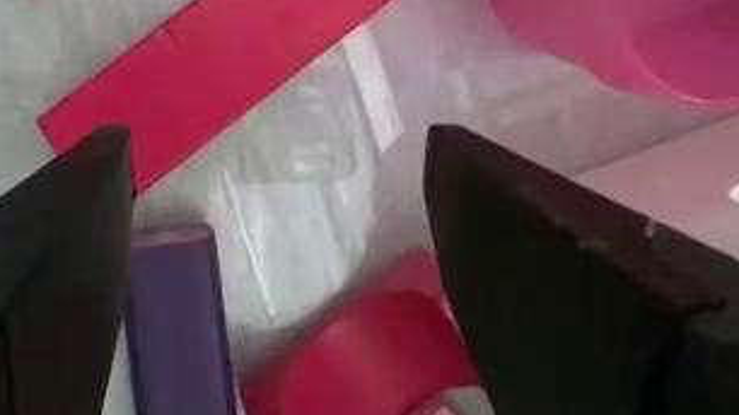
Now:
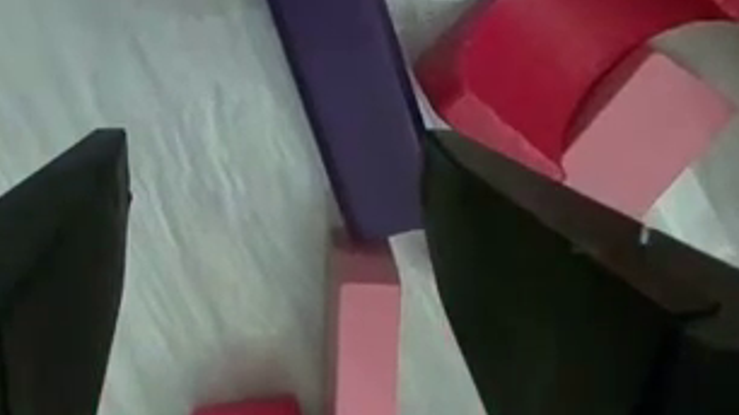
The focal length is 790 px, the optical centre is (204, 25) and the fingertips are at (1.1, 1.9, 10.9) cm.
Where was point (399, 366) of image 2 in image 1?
out of view
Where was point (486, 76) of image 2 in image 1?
[301, 410]
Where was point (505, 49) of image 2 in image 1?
[321, 387]
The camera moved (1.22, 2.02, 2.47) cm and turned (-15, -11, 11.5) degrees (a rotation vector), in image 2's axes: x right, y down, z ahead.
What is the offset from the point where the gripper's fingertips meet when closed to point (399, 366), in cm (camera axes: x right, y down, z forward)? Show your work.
Match in image 1: out of view, so can't triangulate
Depth by eye ≈ 18.1 cm
Right of the camera = (x − centre x) × depth / focal length = (399 − 204) × 18.1 / 790 = 4.5 cm
Down from the camera = (y − centre y) × depth / focal length = (366 − 25) × 18.1 / 790 = 7.8 cm
From the fingertips = (right, down, depth) − fingertips = (4.5, 7.8, 18.1) − (1.1, 1.9, 10.9) = (3.4, 5.9, 7.2) cm
Is that point where the fingertips would close? no
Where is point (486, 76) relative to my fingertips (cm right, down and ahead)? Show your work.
Match in image 1: (301, 410)
Lens distortion: small
With the camera's turn undone = (301, 410) rotated by (15, 11, -11.5) degrees = (499, 151)
Disparity in y = 151 − 76 = 75 px
Pixels from centre = 151 − 25 = 126 px
Depth = (focal length × move down − pixels from centre × move ahead) / disparity = (790 × 2.02 − 126 × 2.47) / 75 = (1595.8 − 311.22) / 75 = 1284.58 / 75 = 17.1 cm
Right of the camera = (x − centre x) × depth / focal length = (486 − 204) × 17.1 / 790 = 6.1 cm
Down from the camera = (y − centre y) × depth / focal length = (76 − 25) × 17.1 / 790 = 1.1 cm
From the fingertips = (right, down, depth) − fingertips = (6.1, 1.1, 17.1) − (1.1, 1.9, 10.9) = (5.0, -0.8, 6.2) cm
Is that point where the fingertips would close? no
